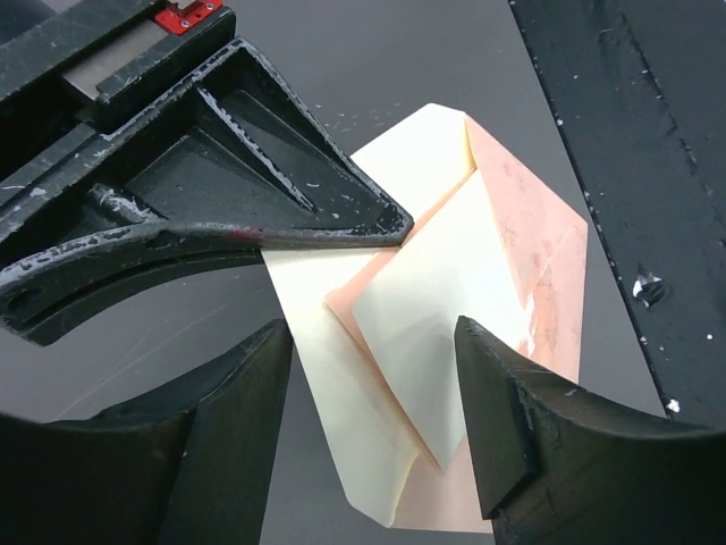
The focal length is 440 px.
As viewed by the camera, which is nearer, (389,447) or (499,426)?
(499,426)

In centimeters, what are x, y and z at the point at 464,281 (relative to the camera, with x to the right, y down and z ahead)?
(3.5, 0.3, 16.1)

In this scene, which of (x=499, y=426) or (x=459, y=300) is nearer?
(x=499, y=426)

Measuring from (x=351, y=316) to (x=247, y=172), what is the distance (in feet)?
0.179

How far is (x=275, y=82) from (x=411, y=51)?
0.236 m

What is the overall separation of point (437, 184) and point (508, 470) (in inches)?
4.26

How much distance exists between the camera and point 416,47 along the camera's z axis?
0.336m

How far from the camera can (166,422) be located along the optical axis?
0.063 meters

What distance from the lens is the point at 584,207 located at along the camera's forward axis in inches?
10.96

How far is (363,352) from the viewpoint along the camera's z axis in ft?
0.471

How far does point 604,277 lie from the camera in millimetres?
268

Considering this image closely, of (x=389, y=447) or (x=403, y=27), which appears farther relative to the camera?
(x=403, y=27)

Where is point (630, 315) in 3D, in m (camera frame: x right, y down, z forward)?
(0.154, 0.025, 0.260)

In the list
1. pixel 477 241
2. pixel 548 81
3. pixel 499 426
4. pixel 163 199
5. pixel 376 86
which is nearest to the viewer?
pixel 499 426

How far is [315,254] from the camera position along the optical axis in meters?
0.143

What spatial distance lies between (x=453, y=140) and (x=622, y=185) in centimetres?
15.5

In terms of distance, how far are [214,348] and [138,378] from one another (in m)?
0.073

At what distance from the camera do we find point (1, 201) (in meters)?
0.096

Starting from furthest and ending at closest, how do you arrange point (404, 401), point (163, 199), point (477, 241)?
point (477, 241) → point (404, 401) → point (163, 199)

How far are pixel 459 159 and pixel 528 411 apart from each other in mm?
119

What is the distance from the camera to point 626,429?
0.061m

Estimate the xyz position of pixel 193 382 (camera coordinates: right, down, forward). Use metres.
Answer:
(-0.035, 0.022, 0.089)

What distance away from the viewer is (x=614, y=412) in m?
0.070
